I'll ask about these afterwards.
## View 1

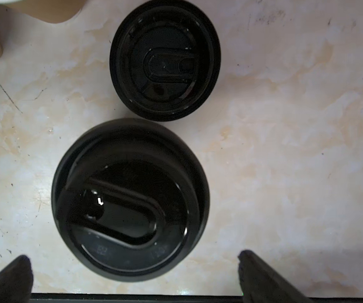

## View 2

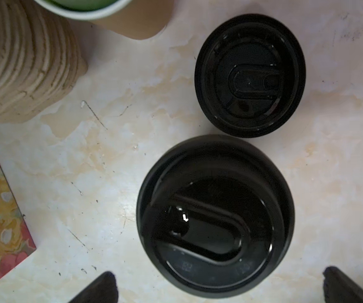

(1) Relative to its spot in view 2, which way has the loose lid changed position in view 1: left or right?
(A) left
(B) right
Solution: (A)
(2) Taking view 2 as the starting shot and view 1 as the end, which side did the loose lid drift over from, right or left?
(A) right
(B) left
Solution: (A)
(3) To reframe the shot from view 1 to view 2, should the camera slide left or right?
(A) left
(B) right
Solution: (A)
